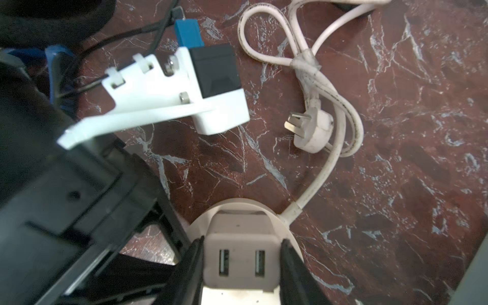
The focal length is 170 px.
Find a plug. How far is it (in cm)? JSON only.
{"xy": [310, 125], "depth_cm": 14.9}
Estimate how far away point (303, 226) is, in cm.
16.1
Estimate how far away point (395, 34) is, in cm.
19.9
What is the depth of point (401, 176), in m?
0.17
